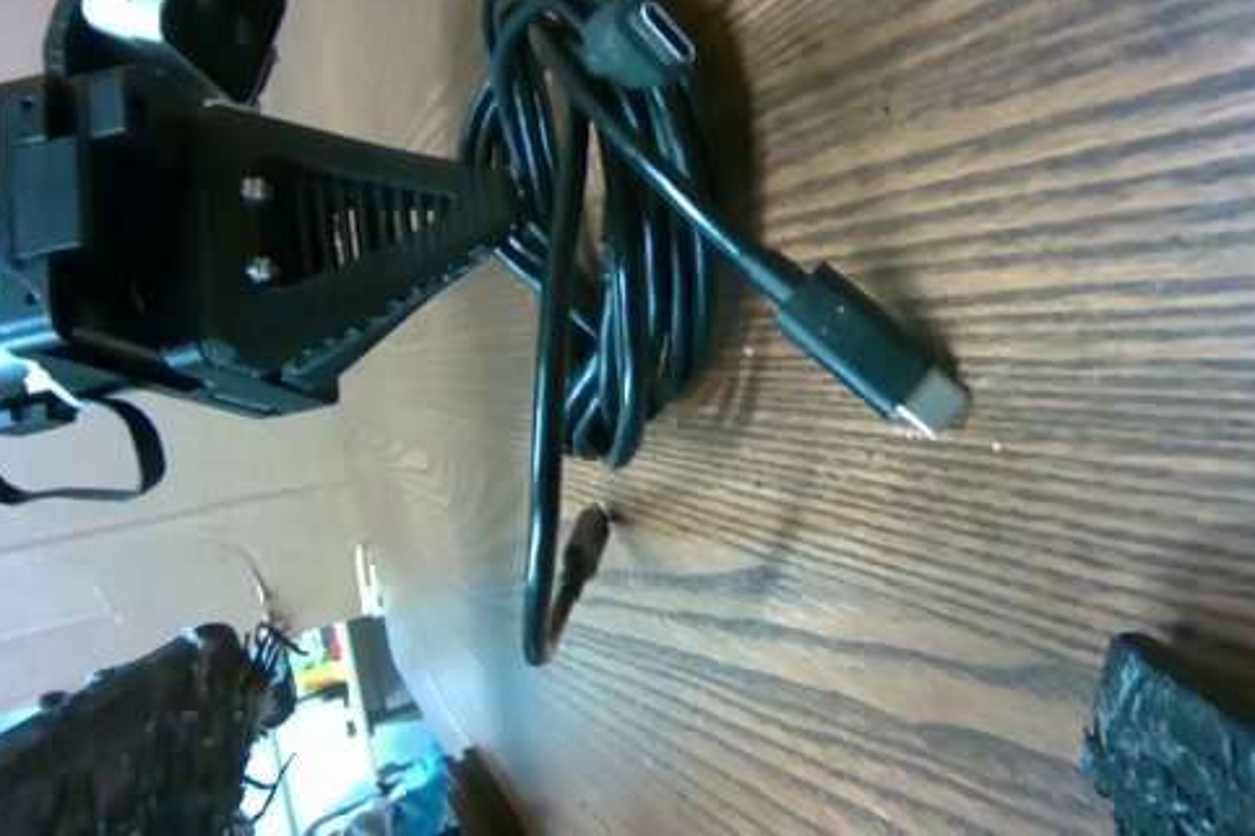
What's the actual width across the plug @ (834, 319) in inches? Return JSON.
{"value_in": 0.4}
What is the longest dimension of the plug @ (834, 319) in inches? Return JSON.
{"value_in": 1.2}
